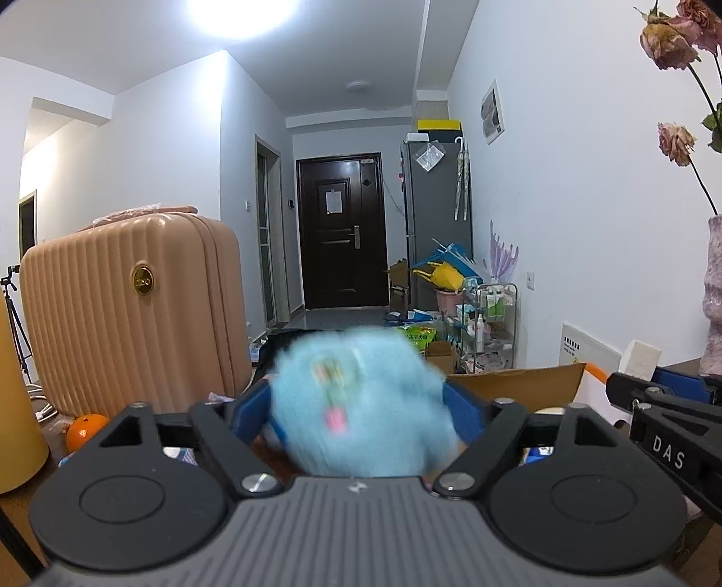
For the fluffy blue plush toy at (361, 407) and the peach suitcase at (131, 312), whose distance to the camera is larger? Farther: the peach suitcase
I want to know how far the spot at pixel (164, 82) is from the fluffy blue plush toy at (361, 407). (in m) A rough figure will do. Around 3.4 metres.
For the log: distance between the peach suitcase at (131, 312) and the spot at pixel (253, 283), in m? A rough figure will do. That's roughly 2.9 metres.
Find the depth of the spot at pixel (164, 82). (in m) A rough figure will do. The camera is 2.2 metres from the spot at pixel (164, 82).
